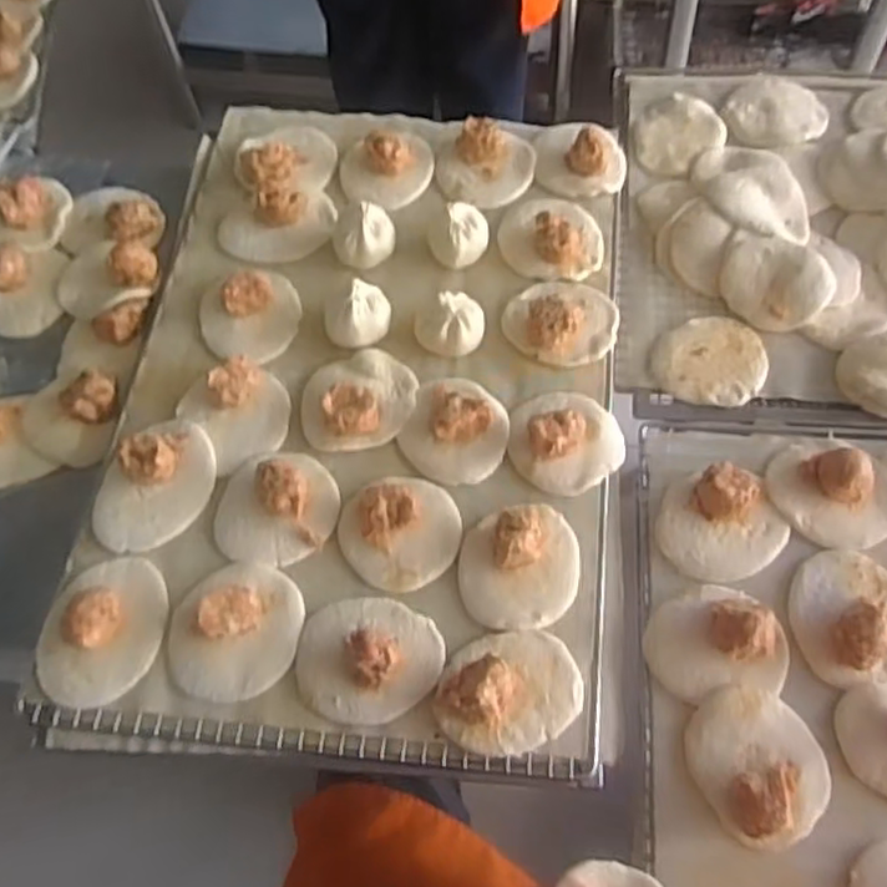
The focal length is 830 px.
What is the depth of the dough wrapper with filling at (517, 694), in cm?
55.5
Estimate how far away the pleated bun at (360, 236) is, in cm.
72.8
